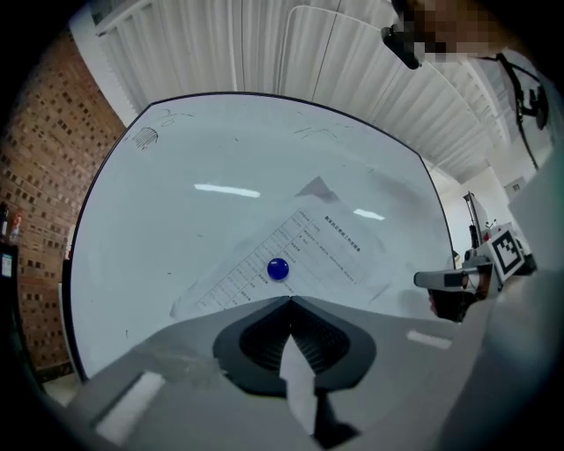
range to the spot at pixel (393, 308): 0.19 m
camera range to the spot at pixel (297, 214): 0.21 m
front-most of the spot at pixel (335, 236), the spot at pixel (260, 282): The spot at pixel (260, 282)
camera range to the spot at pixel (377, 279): 0.20 m
